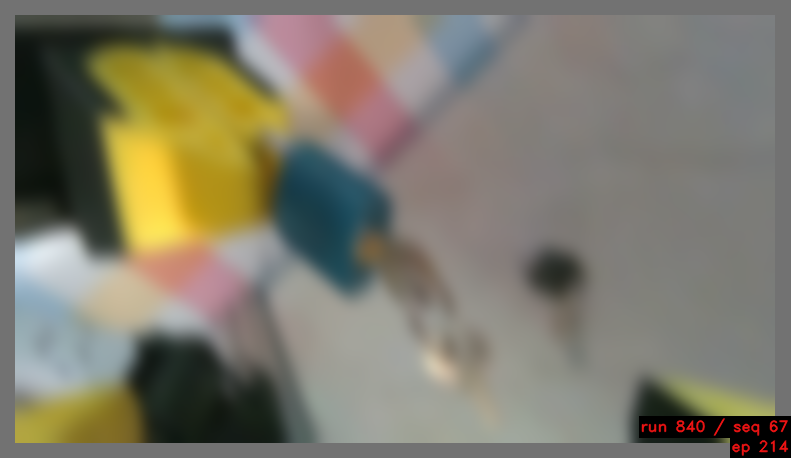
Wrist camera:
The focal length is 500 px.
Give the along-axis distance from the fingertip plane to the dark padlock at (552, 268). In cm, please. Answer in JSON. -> {"estimate_cm": 24.5}
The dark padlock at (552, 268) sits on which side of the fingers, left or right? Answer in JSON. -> {"estimate": "right"}
